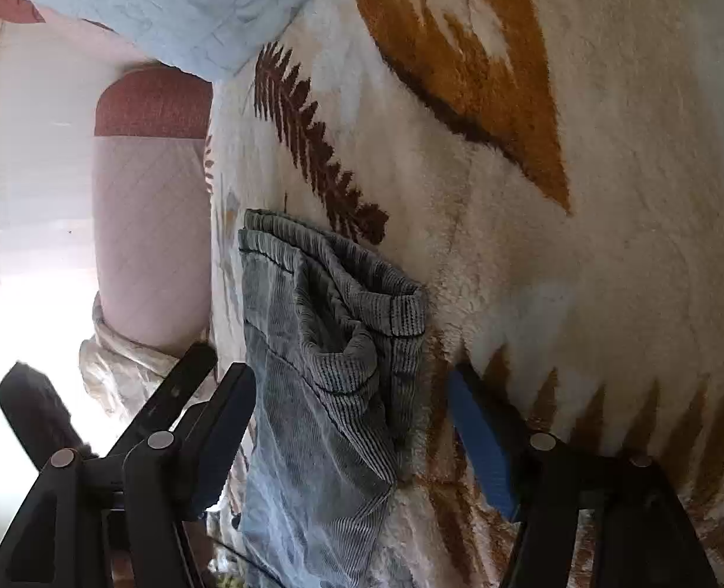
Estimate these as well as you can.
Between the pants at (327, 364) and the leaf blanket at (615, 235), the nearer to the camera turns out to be the leaf blanket.
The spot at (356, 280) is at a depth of 14.4 cm.
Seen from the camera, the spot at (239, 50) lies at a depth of 24.7 cm.
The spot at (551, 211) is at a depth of 8.0 cm.
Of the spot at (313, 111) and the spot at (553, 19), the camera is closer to the spot at (553, 19).
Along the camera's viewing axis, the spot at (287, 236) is 19.4 cm out.
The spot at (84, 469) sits 6.3 cm from the camera.
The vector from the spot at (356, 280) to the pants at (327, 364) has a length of 3.6 cm.
